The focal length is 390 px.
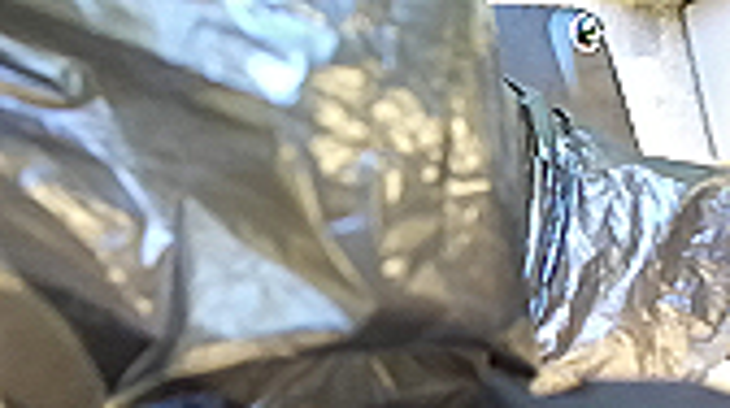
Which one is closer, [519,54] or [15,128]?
[15,128]

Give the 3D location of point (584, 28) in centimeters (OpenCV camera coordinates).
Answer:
(32.2, -25.9, 57.8)

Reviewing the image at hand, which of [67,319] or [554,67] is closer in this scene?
[67,319]

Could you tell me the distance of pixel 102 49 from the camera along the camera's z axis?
0.094 m

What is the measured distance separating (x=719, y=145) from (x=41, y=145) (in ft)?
3.291

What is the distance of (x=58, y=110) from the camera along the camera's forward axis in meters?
0.094

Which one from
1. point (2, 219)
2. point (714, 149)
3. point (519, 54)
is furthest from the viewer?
point (714, 149)

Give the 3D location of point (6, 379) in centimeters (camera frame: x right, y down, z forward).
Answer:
(-9.0, 4.4, 9.8)

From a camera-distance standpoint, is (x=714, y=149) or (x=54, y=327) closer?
(x=54, y=327)

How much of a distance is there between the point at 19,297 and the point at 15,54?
0.057 metres

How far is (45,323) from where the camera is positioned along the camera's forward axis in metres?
0.094

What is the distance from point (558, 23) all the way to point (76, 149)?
0.641 metres

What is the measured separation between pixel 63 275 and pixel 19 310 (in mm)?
16

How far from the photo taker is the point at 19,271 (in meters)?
0.089

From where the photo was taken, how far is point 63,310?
91mm

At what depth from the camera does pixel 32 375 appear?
0.339 ft

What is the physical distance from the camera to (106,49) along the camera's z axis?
0.095 m

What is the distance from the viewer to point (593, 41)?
1.908 feet

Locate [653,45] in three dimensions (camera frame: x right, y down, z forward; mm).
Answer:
(566, -312, 770)

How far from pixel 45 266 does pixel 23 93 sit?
41mm

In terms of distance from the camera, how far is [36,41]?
92 millimetres

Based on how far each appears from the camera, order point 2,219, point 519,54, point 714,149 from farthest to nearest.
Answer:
point 714,149, point 519,54, point 2,219

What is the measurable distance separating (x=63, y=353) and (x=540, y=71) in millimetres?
593
